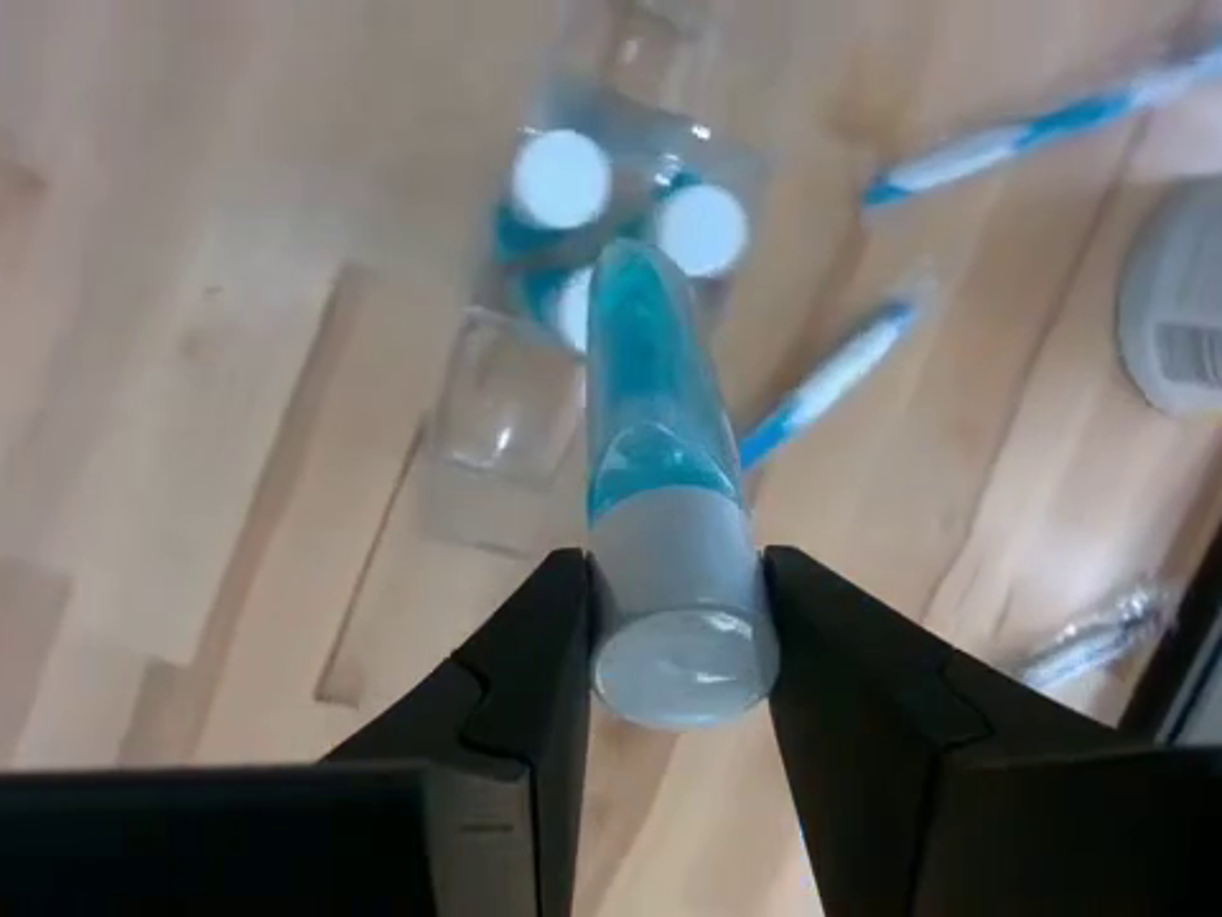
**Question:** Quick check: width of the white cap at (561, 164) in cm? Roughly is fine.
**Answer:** 2 centimetres or so.

